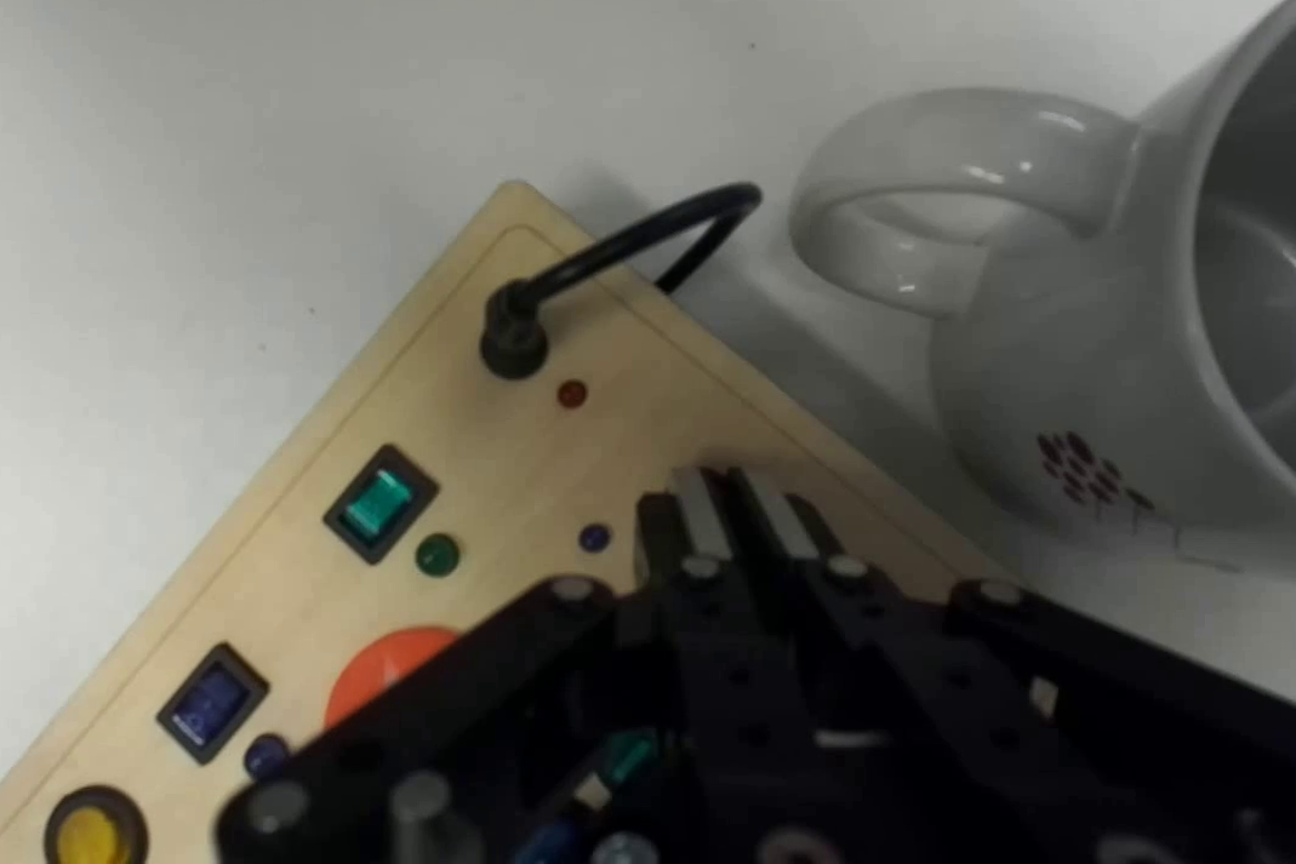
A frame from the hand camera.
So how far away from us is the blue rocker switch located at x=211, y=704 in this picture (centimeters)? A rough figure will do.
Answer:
18
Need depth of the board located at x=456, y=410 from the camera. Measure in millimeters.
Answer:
174
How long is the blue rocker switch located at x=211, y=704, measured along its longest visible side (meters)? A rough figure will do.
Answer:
0.02
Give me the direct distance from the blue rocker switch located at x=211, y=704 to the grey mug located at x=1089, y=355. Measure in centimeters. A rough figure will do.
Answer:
17
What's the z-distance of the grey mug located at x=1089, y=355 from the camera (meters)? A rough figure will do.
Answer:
0.12
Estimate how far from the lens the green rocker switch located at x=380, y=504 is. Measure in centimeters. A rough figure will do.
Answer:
18
